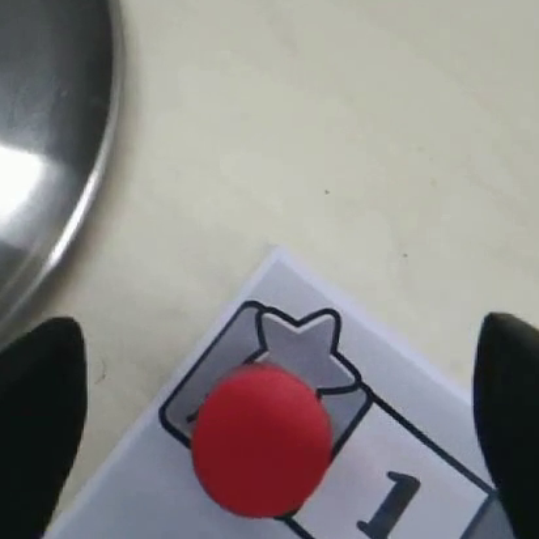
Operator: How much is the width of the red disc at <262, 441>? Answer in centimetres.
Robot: 3.3
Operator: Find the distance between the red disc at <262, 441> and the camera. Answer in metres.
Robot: 0.153
